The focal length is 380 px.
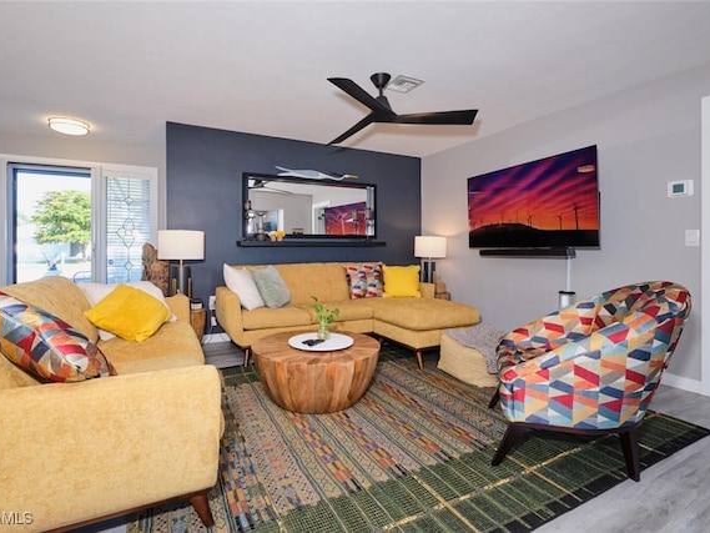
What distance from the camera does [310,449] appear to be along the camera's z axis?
6.62ft

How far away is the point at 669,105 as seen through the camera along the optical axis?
9.79 ft

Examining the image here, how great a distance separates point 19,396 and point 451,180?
4783mm

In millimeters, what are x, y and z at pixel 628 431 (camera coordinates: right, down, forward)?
(1262, 761, 1802)

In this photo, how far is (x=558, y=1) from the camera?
2.07 meters

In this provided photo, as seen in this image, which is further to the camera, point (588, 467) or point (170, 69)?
point (170, 69)

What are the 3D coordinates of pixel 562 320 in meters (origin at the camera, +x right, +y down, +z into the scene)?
(1.29, 0.34, 2.43)

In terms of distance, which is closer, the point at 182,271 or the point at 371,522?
the point at 371,522

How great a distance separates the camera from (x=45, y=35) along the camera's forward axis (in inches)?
91.6

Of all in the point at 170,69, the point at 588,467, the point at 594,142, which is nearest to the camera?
the point at 588,467

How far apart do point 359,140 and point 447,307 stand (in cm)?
230

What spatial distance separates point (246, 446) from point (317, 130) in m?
3.31

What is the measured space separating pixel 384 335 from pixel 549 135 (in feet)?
8.42

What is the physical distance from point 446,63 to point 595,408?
7.64 ft

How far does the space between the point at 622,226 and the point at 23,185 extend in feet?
24.0

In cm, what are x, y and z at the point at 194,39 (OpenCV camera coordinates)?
(-101, -143, 238)

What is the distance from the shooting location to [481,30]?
2.33 m

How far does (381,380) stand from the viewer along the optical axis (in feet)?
10.1

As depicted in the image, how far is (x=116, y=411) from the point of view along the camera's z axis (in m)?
1.19

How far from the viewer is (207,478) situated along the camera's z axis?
4.46 feet

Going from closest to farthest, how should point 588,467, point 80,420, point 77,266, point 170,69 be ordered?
1. point 80,420
2. point 588,467
3. point 170,69
4. point 77,266

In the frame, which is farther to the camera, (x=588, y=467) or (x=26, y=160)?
(x=26, y=160)

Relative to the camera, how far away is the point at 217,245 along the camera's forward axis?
4317mm
